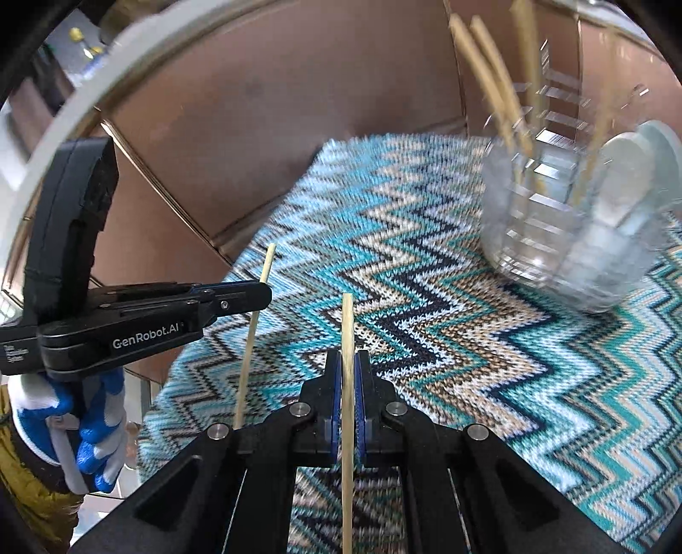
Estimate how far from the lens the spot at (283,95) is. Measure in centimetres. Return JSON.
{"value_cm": 29.8}
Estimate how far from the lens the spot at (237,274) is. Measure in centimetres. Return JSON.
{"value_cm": 29.3}
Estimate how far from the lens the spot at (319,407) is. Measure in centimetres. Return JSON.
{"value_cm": 8.1}
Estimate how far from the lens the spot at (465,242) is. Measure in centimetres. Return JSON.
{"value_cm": 21.7}
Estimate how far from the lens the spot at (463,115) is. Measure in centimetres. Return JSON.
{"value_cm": 41.8}
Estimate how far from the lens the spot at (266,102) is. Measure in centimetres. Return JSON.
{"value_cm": 29.7}
